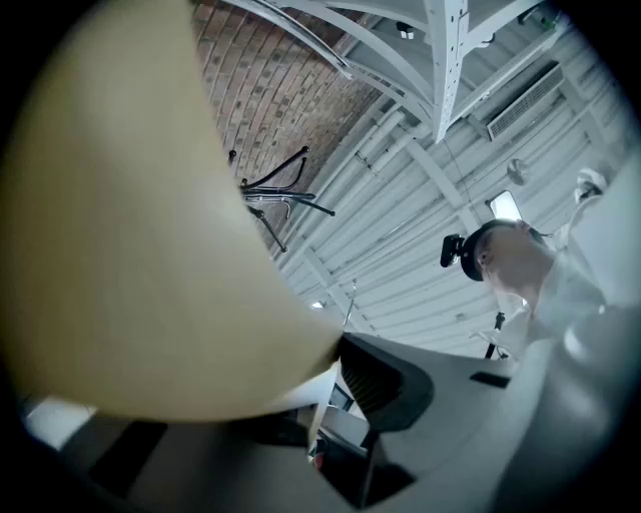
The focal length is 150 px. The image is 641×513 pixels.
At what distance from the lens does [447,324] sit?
64.05 inches

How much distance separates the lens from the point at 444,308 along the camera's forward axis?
5.217 ft

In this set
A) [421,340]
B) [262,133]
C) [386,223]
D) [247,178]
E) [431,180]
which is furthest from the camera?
[421,340]

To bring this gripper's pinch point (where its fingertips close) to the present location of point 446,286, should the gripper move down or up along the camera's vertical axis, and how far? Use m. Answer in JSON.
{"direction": "down", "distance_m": 0.271}

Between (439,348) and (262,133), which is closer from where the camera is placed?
(262,133)

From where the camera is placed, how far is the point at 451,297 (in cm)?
148.9

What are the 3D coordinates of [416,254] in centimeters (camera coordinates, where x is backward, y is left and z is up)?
(-158.2, -108.0, 4.4)

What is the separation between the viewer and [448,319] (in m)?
1.598

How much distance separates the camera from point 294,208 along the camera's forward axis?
1878 millimetres

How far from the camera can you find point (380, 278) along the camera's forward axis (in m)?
1.977

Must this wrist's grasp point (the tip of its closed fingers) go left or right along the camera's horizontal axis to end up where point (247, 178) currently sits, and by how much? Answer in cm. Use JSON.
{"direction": "left", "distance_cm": 53.4}

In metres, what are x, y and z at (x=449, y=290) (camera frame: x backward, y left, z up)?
(-1.480, -1.514, -0.374)

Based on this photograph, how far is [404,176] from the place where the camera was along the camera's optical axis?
132.5 cm

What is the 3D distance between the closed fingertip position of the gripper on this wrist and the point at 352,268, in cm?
210.0

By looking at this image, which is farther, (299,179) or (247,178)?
(299,179)

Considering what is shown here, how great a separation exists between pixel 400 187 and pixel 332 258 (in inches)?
53.41

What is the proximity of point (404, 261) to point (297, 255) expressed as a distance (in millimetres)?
1427

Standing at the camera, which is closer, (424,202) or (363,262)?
(424,202)

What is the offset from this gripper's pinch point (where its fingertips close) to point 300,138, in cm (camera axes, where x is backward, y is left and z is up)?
(-79.2, 16.0, 90.7)

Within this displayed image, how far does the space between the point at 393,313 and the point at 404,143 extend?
6.964 ft

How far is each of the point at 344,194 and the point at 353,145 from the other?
48.4 cm

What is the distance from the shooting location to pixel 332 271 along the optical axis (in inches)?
96.20

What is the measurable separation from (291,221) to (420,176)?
5.288 ft

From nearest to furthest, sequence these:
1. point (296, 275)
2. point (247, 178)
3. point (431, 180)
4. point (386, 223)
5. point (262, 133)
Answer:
point (262, 133) < point (247, 178) < point (431, 180) < point (386, 223) < point (296, 275)

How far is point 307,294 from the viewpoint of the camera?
3.031 m

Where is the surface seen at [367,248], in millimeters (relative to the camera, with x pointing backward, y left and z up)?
(-1921, -581, 128)

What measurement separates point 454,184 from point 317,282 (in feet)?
7.809
